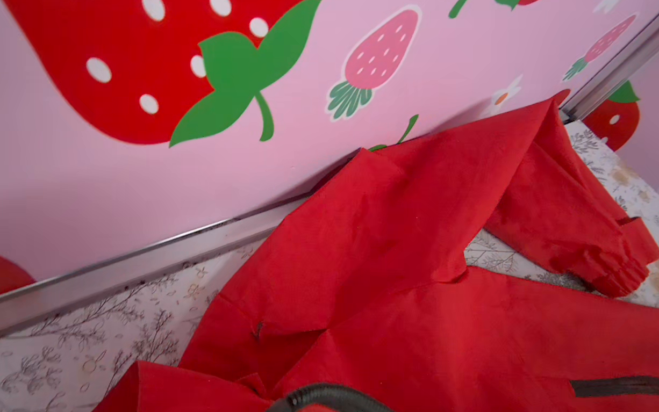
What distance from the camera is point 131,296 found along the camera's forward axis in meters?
0.271

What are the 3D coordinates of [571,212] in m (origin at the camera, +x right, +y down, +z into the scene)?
(0.244, 0.008, 0.416)

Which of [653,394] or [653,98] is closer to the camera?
[653,394]

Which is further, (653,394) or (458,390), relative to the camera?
(653,394)

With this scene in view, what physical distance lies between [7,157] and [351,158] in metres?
0.286

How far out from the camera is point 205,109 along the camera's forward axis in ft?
0.736

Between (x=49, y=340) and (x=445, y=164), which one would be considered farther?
(x=445, y=164)

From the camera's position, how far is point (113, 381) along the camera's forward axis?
23.8 centimetres

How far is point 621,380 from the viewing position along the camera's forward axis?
0.358 m

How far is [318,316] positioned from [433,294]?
0.329ft

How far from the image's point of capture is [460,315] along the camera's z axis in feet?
1.112

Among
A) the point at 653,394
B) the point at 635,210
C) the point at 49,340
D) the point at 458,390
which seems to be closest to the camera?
the point at 49,340

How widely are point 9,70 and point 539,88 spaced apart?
1.933 feet

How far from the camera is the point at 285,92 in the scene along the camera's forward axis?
256 millimetres

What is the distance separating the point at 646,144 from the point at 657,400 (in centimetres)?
42.4

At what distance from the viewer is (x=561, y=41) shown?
46.4cm

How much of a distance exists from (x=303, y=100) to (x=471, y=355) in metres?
0.246

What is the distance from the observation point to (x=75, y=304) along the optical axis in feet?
0.834

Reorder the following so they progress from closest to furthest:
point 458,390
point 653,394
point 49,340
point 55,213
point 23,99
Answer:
point 23,99 < point 55,213 < point 49,340 < point 458,390 < point 653,394

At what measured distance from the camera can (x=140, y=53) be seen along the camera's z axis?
0.567ft

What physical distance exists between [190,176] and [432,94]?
0.251m

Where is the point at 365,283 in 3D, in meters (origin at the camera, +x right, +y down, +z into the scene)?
(0.029, 0.065, 0.327)

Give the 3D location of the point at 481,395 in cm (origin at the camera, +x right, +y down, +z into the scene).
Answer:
(12.0, 14.4, 30.8)
